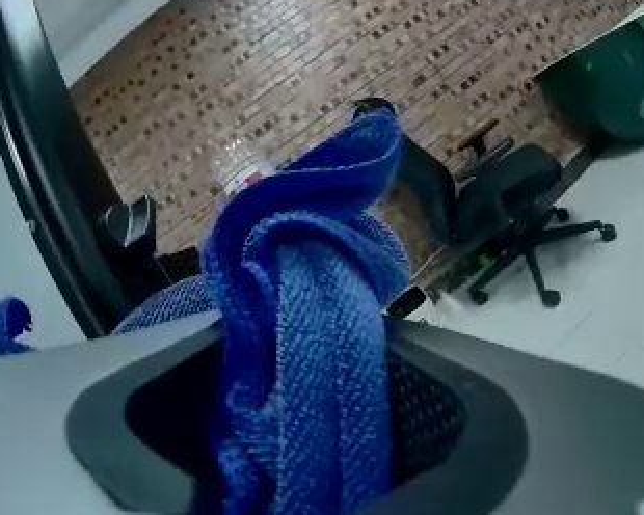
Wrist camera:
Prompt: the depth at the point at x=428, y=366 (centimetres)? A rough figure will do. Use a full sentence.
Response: The distance between the lens and the point at x=428, y=366 is 8 centimeters.

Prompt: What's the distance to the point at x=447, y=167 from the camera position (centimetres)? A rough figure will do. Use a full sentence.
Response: The point at x=447, y=167 is at a depth of 158 centimeters.

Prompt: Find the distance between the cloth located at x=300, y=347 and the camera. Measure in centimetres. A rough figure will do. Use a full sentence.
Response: Along the camera's viewing axis, the cloth located at x=300, y=347 is 8 centimeters out.

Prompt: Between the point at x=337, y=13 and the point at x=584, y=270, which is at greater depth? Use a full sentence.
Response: Of the point at x=337, y=13 and the point at x=584, y=270, the one with the larger depth is the point at x=337, y=13.

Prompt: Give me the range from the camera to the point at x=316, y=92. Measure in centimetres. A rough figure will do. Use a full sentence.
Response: From where the picture was taken, the point at x=316, y=92 is about 150 centimeters away.

